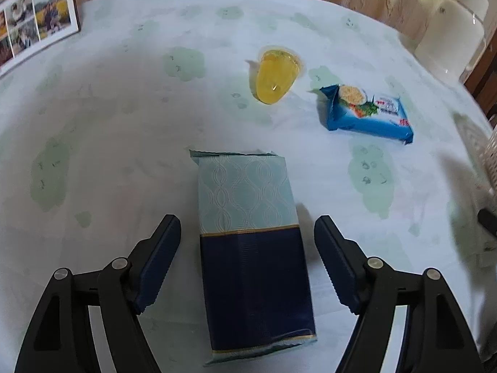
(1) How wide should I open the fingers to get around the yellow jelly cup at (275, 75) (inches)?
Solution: ~1.3 inches.
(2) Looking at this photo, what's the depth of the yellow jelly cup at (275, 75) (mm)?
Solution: ~174 millimetres.
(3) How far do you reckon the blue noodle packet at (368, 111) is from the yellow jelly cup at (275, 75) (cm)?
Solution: ~8.8 centimetres.
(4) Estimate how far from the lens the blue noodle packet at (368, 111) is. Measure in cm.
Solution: ~17.1 centimetres.
